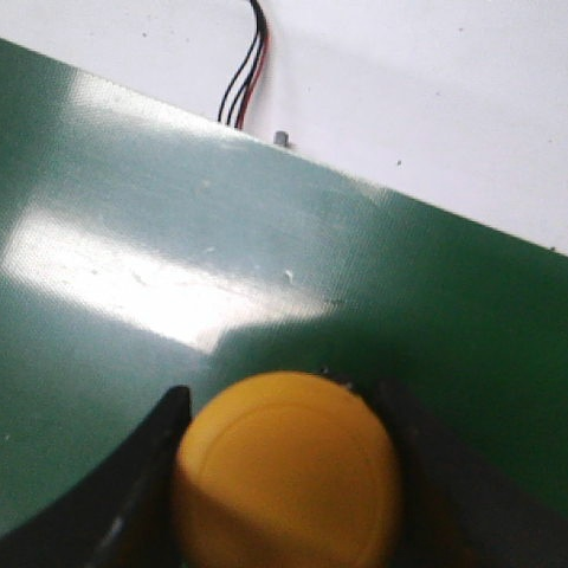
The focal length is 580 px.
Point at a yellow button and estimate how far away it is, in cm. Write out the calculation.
Pixel: (286, 479)
Opposite edges: (175, 469), (398, 469)
Span in the image = 398 − 175 = 223 px
True span ≈ 3.3 cm
Depth = focal length × true span ÷ span in the image = 580 × 3.3 ÷ 223 = 8.6 cm
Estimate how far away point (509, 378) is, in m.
0.167
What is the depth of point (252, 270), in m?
0.174
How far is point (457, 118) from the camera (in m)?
0.253
